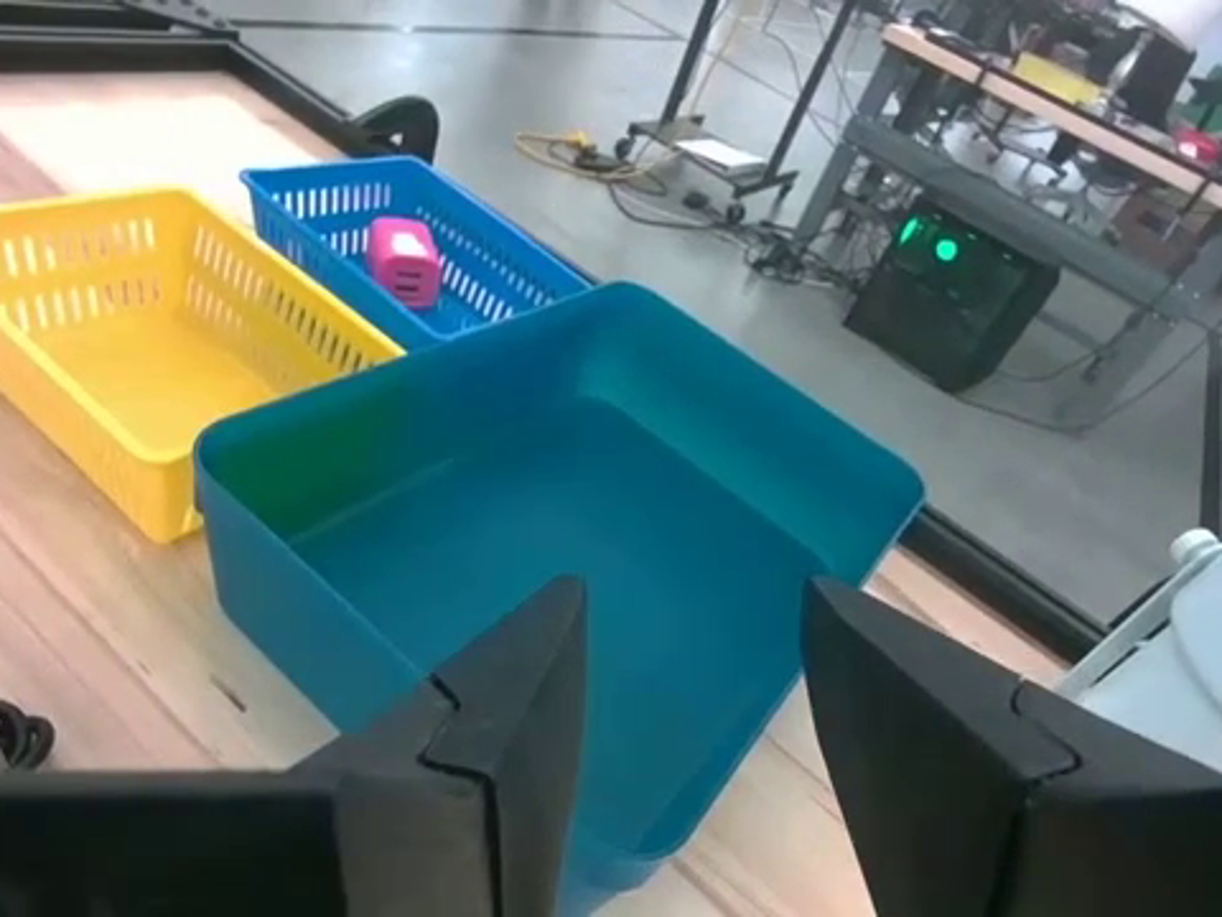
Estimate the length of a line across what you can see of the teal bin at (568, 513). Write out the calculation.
Real size: about 21.2 cm
Edge pixels: (313, 390), (771, 712)
Apparent size = sqrt((771 - 313)^2 + (712 - 390)^2) = 560 px
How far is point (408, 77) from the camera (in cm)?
322.1
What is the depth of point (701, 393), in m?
0.43
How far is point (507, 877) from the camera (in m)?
0.06
